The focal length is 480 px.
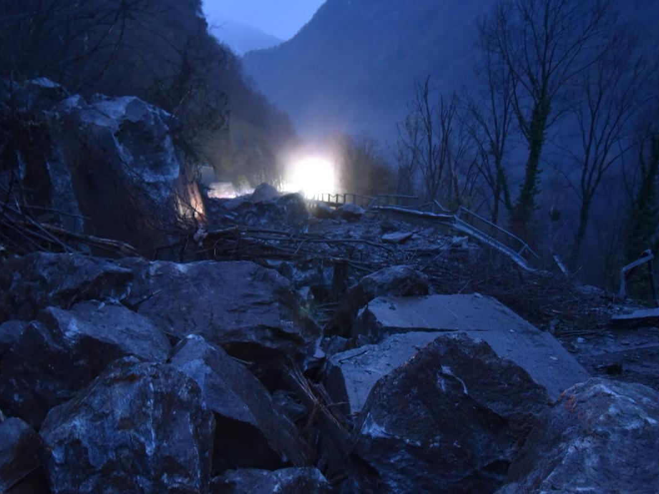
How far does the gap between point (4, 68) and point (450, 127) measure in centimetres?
2015

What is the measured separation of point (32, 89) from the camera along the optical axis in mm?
6870

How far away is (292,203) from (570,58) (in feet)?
50.1

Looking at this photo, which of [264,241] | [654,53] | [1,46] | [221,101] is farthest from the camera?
[654,53]

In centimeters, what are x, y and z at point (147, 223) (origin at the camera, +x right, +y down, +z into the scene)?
(-264, -34, 683)

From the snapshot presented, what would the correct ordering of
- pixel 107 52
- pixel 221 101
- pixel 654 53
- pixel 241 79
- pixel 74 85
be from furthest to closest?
1. pixel 241 79
2. pixel 654 53
3. pixel 221 101
4. pixel 107 52
5. pixel 74 85

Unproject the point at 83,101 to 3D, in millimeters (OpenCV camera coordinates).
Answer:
(-4043, -2397, 7700)

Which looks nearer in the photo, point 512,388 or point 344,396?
point 512,388

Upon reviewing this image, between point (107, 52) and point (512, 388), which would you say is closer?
point (512, 388)

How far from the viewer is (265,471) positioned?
1.64 meters

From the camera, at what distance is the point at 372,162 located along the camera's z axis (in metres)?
27.8

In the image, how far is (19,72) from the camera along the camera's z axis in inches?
295

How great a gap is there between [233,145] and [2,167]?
33.6 m

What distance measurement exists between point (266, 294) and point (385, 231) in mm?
5587

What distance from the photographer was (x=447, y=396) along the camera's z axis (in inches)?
71.1

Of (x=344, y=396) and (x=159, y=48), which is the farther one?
(x=159, y=48)

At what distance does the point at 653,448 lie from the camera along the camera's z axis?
1196 mm

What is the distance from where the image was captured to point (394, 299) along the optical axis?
13.6ft

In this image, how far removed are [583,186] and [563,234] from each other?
2.22 m

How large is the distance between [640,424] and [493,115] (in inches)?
883

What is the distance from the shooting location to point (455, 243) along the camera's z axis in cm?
686

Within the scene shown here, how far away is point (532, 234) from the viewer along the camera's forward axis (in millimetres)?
17489

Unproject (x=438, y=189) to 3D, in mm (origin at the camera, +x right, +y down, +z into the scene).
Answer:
(5239, -2770, 23851)
